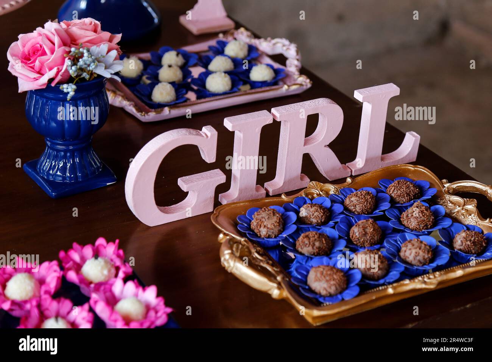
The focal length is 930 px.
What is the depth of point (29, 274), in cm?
76.1
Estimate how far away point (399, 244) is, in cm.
82.4
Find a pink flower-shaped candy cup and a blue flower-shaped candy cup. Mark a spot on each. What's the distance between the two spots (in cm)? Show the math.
Pink flower-shaped candy cup: at (124, 291), depth ≈ 75.7 cm
Blue flower-shaped candy cup: at (331, 262), depth ≈ 79.7 cm
Difference in the image plane ≈ 17.3 cm
Depth difference = 79.7 − 75.7 = 4.0 cm
Straight-line distance = √(difference in the image plane² + depth difference²) = √(17.3² + 4.0²) = 17.8 cm
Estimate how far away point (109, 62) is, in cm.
88.4
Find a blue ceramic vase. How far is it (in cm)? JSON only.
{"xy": [69, 138], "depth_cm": 90.2}
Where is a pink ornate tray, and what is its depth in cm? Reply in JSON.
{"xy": [226, 100], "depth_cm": 108.7}
